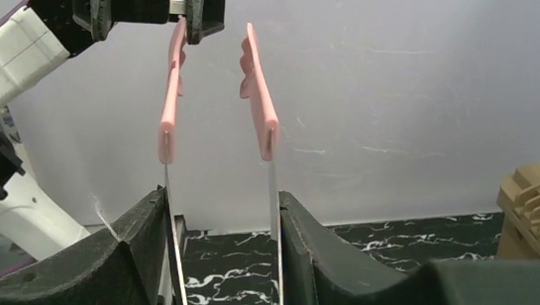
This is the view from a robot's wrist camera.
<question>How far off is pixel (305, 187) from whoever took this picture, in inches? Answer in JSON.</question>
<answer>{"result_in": 34.3}</answer>
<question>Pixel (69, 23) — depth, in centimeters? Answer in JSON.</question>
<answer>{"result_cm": 35.0}</answer>
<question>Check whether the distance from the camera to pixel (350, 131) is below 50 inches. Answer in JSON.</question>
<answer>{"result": true}</answer>
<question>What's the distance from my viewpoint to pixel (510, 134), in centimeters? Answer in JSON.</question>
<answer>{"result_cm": 84.2}</answer>
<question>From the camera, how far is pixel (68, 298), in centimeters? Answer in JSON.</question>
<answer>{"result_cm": 5.8}</answer>
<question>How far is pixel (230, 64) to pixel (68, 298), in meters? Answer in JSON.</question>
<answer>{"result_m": 0.696}</answer>
